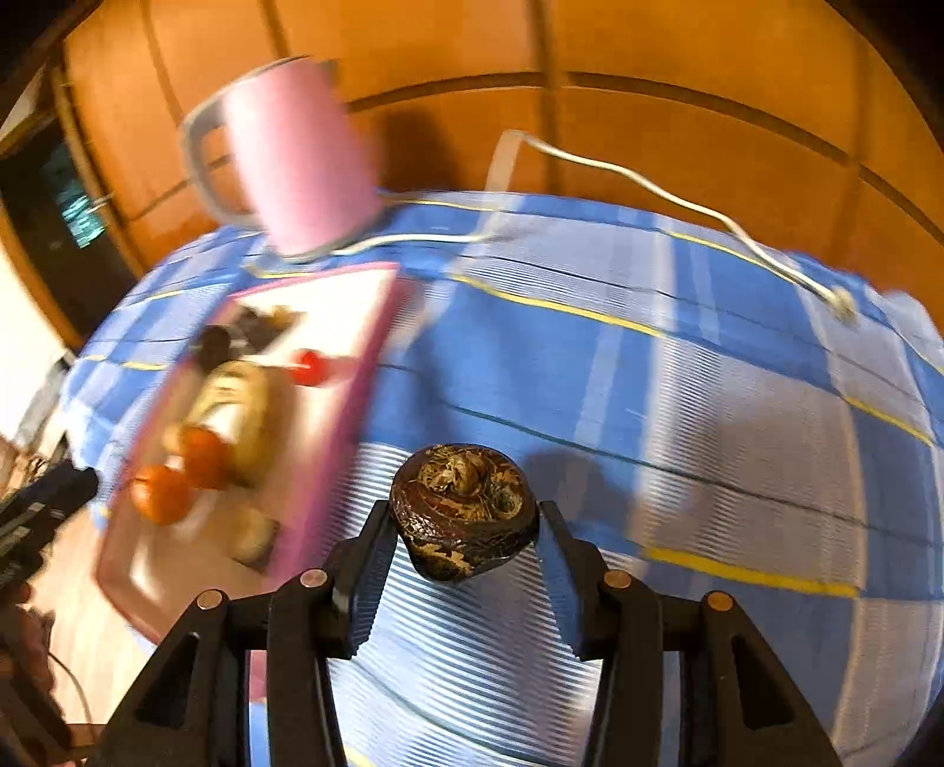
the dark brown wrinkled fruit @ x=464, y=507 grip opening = 4.2 cm
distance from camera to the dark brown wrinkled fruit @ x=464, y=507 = 10.3 cm
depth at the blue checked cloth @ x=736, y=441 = 17.2 cm
